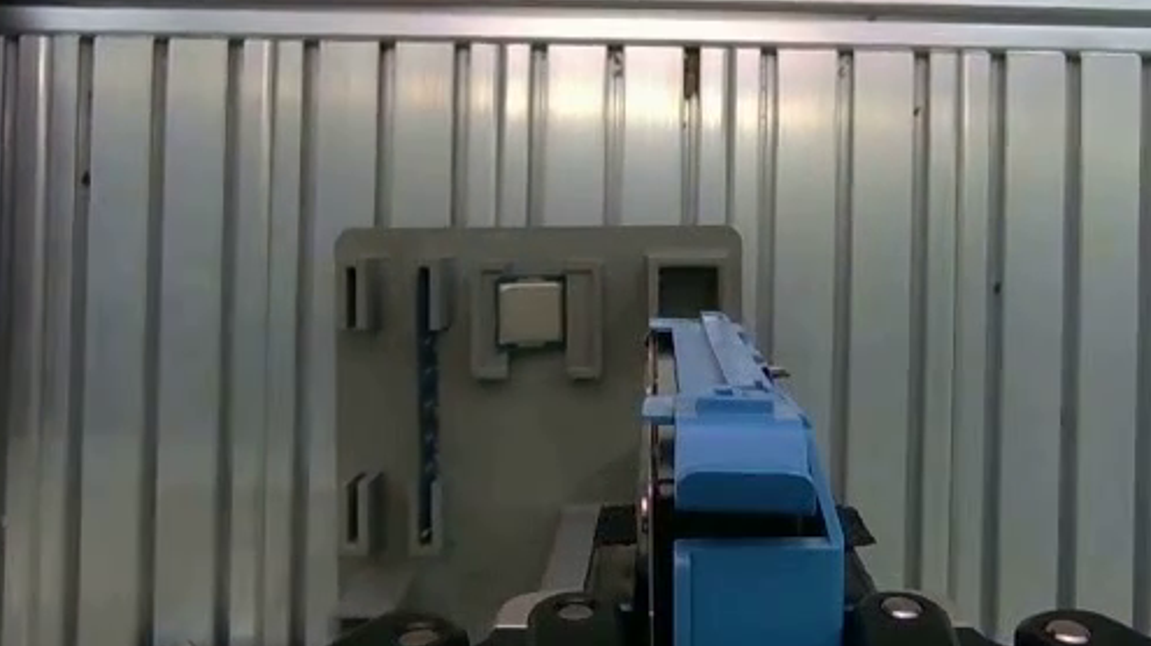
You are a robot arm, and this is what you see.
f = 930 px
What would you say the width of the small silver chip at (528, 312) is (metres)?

0.032 m

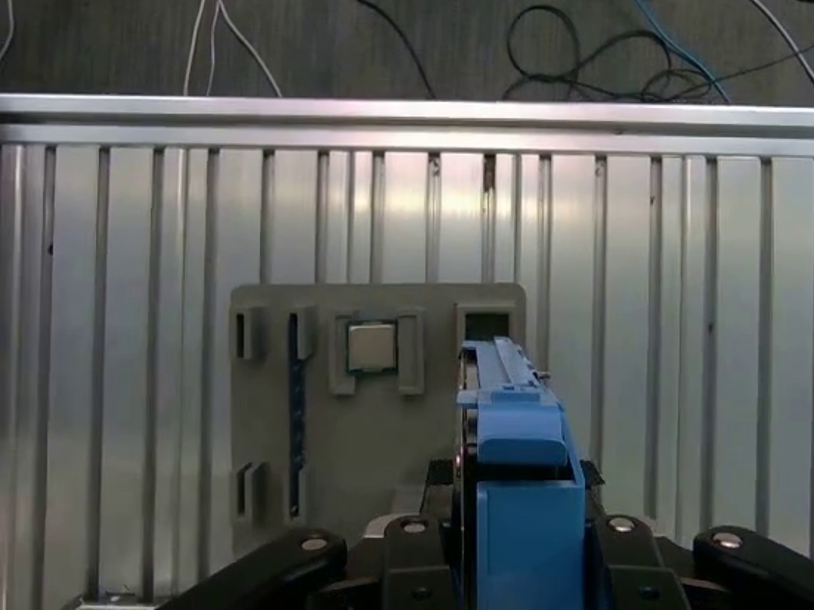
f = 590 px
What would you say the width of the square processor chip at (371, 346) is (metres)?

0.032 m

